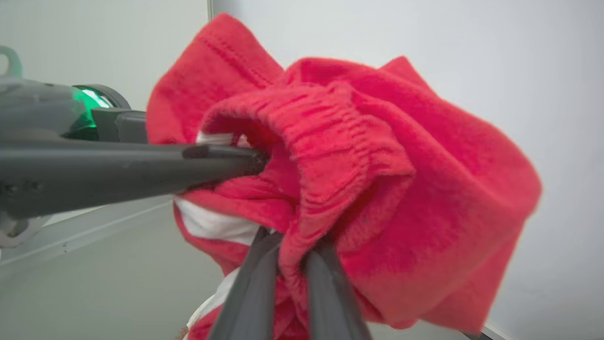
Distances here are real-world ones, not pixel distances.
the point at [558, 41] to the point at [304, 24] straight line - 0.564 m
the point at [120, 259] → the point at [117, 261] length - 0.011 m
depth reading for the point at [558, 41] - 0.361 m
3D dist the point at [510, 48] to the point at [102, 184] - 0.566 m
